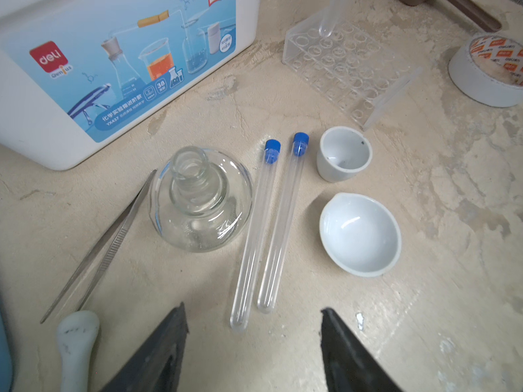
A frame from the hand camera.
<question>Tell me: left or right, which way does the white pestle have to move in this photo to be in line with the gripper?</question>
<answer>Right</answer>
<question>Compared to the white pestle, does the shallow white dish located at (359, 232) lie to the left or the right in this wrist-camera image?</question>
<answer>Right</answer>
<question>Should the gripper go down or up in the frame to narrow its gap to the small white cup?</question>
<answer>Up</answer>
<question>The white pestle is the destination. Which way should the small white cup be pushed: left or right?</question>
<answer>Left</answer>
<question>Given the shallow white dish located at (359, 232), is the small white cup down or up from it in the picture?</question>
<answer>Up</answer>
<question>To head to the white pestle, should the shallow white dish located at (359, 232) move down or up in the image?</question>
<answer>Down</answer>
